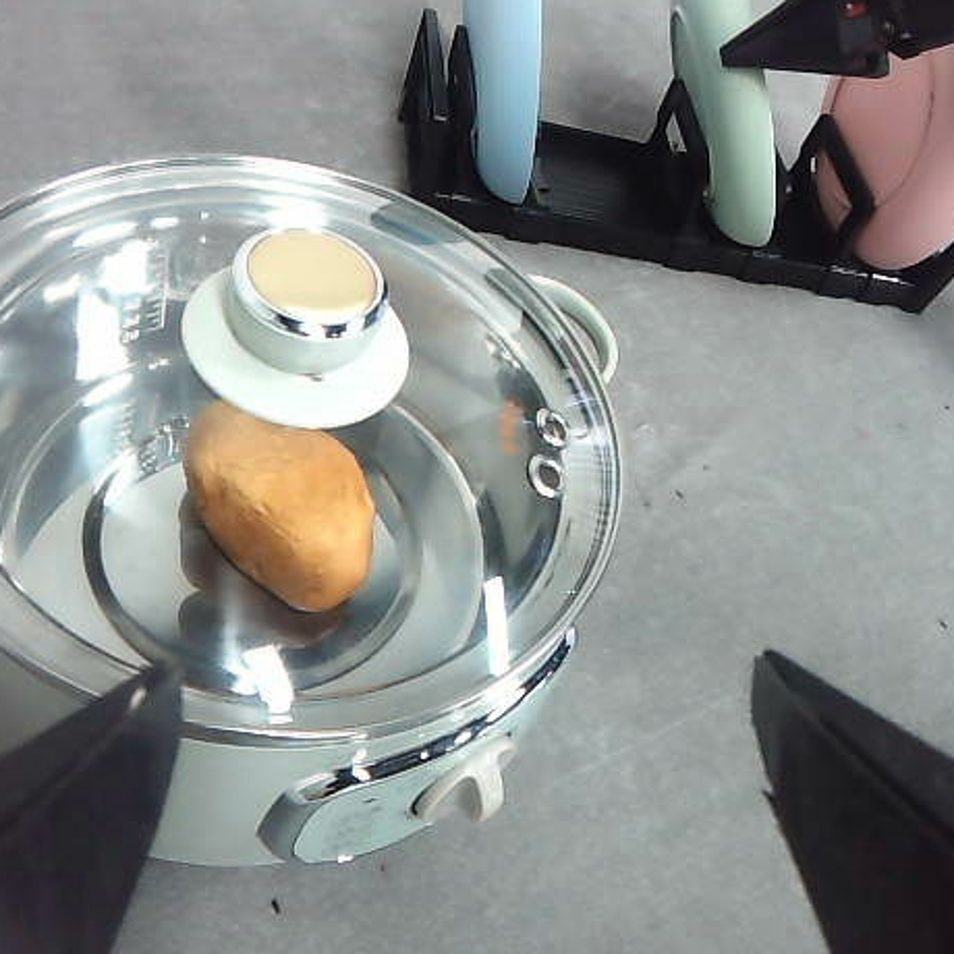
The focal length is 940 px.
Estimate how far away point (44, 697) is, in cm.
25.5
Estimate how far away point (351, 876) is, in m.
0.371
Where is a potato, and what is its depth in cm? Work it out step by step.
Position in the image: (281, 496)
Opposite edges: (189, 483), (371, 539)
Span in pixels = √((371 - 189)² + (539 - 483)²) = 190 px
True span ≈ 7.1 cm
Depth = focal length × true span / span in pixels = 940 × 7.1 / 190 = 35.1 cm
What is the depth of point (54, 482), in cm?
36.9
